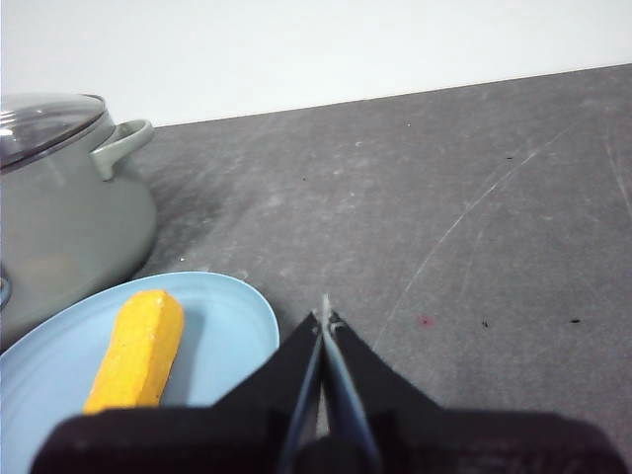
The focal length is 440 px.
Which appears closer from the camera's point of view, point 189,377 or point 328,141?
point 189,377

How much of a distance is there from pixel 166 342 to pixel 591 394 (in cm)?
24.7

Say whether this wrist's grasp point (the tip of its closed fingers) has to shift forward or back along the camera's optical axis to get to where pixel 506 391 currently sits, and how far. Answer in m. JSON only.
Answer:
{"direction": "forward", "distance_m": 0.112}

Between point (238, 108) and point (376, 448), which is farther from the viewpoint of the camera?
point (238, 108)

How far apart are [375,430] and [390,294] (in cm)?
26.4

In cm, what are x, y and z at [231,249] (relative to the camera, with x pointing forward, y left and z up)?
(42.3, 8.8, -1.3)

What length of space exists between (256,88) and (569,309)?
636 millimetres

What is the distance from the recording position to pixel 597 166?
43.1cm

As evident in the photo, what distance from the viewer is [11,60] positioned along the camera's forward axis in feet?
2.66

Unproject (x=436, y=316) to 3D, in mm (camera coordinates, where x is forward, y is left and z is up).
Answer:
(302, -77, -55)

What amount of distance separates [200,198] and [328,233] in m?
0.20

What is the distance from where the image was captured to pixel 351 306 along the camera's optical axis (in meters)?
0.33

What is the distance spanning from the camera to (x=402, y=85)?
728 mm

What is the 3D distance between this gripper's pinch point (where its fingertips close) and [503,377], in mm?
166

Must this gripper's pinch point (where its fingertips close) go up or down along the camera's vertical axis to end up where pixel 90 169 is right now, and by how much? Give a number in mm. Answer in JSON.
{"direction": "up", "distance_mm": 76}

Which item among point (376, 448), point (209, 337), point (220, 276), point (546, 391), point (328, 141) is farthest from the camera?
point (328, 141)

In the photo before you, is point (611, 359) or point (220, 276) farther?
point (220, 276)

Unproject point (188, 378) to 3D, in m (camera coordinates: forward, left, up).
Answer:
(0.288, 0.088, -0.092)

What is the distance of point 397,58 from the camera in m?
0.70

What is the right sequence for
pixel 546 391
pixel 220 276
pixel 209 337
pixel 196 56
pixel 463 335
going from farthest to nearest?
pixel 196 56 → pixel 220 276 → pixel 209 337 → pixel 463 335 → pixel 546 391

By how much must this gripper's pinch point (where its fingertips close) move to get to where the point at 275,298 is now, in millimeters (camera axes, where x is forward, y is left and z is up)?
(216, 38, -24)

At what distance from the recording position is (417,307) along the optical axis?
31.3 cm

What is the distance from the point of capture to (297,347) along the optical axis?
10.2cm

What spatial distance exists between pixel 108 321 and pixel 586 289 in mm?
344

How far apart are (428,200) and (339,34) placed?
0.39 metres

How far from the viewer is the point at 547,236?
354 millimetres

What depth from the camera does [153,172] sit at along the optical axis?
63.8 cm
